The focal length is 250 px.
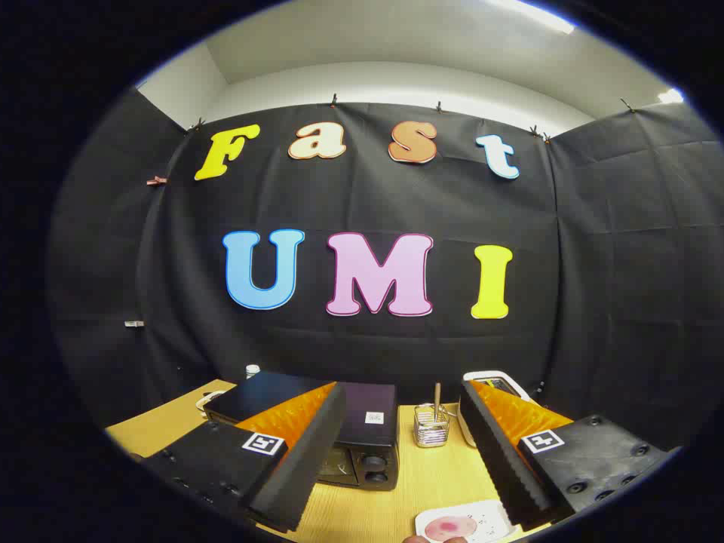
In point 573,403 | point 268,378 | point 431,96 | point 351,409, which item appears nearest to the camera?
point 351,409

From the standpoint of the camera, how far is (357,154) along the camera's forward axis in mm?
861

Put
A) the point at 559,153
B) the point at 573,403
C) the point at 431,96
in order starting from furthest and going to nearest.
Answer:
the point at 431,96 → the point at 559,153 → the point at 573,403

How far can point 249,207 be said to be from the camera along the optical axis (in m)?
0.855

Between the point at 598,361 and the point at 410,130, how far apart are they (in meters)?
1.347

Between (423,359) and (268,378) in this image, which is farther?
(423,359)

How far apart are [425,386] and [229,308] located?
79.8 centimetres

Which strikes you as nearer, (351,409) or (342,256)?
(351,409)

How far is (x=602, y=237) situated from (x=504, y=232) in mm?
437

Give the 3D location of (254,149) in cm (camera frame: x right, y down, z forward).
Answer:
(-49.1, -59.5, 87.2)

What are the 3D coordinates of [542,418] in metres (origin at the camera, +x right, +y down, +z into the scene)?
(0.075, 0.075, 0.067)

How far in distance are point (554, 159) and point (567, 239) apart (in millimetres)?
488

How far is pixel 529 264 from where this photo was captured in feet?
2.699

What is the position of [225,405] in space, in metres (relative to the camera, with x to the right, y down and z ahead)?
(-0.261, 0.262, 0.327)

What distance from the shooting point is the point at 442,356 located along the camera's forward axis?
31.43 inches

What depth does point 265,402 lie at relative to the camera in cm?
36.5

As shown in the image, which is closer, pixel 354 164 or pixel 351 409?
pixel 351 409

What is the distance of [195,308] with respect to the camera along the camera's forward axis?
0.814 m

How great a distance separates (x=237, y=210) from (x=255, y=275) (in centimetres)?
30.7

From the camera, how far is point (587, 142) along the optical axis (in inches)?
23.54

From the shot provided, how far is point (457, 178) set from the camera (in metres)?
0.859

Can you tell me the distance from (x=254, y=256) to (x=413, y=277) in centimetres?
57.6

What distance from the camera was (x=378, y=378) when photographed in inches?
31.43
